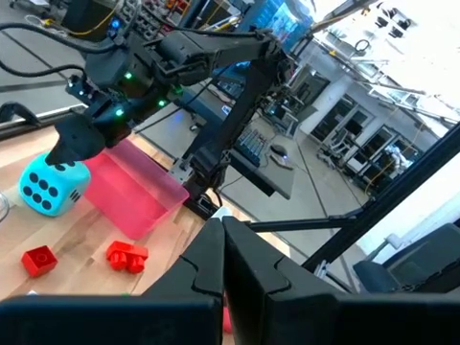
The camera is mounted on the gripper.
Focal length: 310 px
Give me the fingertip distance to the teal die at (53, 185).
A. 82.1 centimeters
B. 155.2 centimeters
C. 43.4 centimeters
C.
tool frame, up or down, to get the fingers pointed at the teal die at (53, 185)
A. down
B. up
A.
